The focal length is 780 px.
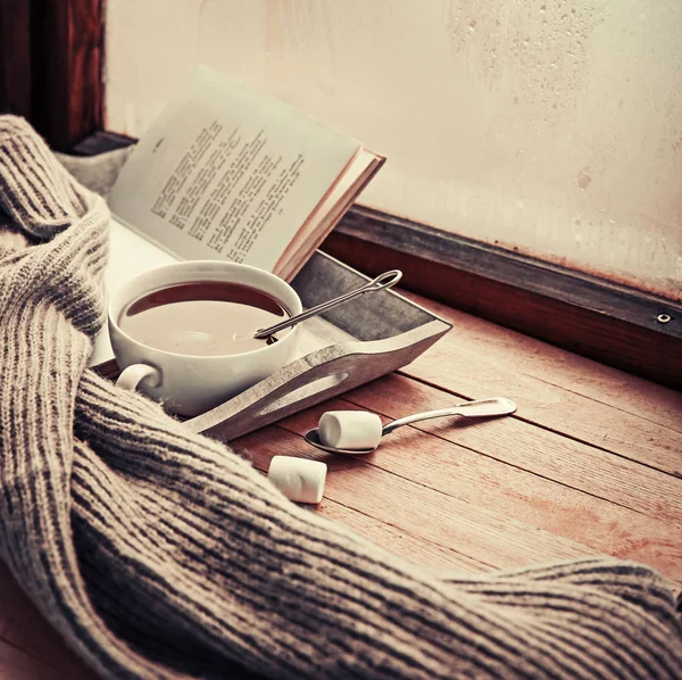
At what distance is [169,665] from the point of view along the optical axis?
425 mm

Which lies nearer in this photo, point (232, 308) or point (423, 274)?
point (232, 308)

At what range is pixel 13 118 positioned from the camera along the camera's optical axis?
83 centimetres

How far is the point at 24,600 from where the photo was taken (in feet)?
1.66

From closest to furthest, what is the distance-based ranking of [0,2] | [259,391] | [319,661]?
[319,661] → [259,391] → [0,2]

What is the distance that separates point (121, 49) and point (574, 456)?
2.91 ft

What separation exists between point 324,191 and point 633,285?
35 centimetres

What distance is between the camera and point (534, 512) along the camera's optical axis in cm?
60

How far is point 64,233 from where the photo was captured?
0.71 meters

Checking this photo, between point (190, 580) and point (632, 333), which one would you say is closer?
point (190, 580)

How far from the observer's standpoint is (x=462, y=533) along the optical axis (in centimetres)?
57

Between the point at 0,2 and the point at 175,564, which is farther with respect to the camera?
the point at 0,2

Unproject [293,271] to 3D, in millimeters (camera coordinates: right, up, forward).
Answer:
(-49, 72, 816)

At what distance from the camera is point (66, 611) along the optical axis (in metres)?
0.44

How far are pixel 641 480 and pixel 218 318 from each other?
38 cm

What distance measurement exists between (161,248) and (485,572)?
555 millimetres

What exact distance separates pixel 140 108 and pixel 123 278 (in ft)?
1.48

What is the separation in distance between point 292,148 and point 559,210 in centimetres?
30

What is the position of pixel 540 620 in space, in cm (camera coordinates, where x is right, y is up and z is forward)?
(11, -16, 45)

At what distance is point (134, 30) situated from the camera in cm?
113

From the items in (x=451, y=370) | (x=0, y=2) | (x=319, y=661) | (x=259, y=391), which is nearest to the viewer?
(x=319, y=661)

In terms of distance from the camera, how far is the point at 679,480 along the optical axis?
0.65 meters

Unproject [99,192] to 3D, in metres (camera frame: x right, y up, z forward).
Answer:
(-0.31, 0.19, 1.00)
